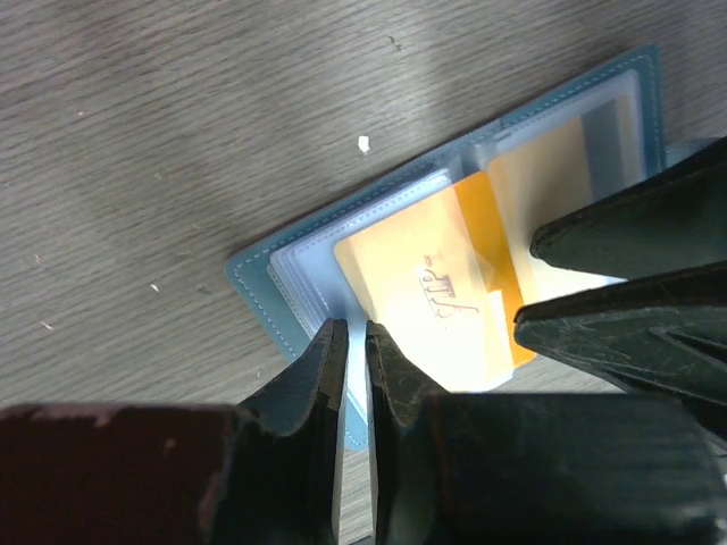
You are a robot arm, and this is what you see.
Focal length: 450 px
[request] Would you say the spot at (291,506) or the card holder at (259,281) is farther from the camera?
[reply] card holder at (259,281)
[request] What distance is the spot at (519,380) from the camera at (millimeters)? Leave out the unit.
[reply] 206
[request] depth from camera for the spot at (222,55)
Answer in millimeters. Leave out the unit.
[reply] 118
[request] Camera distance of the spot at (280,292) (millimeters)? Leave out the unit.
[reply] 150
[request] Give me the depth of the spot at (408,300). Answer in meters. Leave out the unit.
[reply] 0.154
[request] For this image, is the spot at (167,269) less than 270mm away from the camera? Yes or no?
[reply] Yes.
